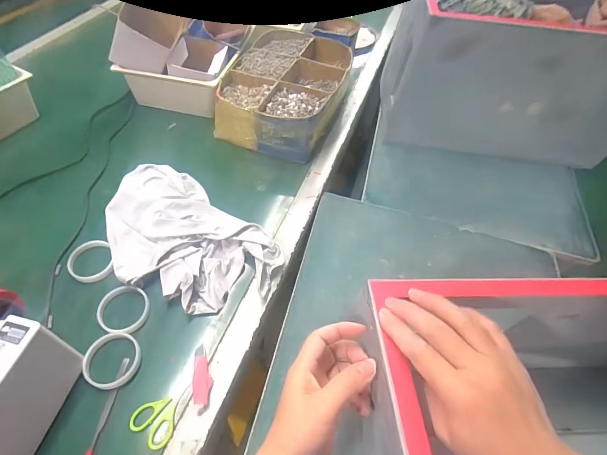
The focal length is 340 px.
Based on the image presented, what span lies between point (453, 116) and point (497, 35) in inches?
7.11

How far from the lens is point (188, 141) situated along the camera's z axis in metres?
0.856

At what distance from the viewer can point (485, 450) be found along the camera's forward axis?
0.709 feet

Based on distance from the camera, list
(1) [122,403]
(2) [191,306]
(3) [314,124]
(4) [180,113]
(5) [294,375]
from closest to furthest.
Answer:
(5) [294,375]
(1) [122,403]
(2) [191,306]
(3) [314,124]
(4) [180,113]

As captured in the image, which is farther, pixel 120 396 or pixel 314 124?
pixel 314 124

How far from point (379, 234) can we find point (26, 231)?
0.734 meters

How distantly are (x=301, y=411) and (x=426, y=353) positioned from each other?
9.7 centimetres

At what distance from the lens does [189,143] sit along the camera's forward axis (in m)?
0.853

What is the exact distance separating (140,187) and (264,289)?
0.336 metres

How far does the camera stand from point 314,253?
67.8 centimetres

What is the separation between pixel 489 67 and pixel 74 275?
3.007 ft

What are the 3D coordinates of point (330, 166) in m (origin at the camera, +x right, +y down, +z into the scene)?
(0.061, -0.146, 0.818)

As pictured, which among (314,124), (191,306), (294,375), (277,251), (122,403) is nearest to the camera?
(294,375)

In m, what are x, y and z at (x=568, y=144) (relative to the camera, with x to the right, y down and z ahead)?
(0.620, -0.197, 0.866)

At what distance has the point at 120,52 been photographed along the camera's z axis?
80.0cm

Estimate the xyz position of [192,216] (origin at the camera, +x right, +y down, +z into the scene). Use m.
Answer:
(-0.227, -0.023, 0.673)

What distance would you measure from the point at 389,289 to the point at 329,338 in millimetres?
65

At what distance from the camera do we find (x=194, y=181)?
74.0 centimetres

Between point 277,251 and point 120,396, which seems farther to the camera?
point 277,251

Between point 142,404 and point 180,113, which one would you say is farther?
point 180,113

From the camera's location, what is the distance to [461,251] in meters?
0.746

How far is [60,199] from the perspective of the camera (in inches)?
27.67

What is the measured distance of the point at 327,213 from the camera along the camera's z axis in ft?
2.435
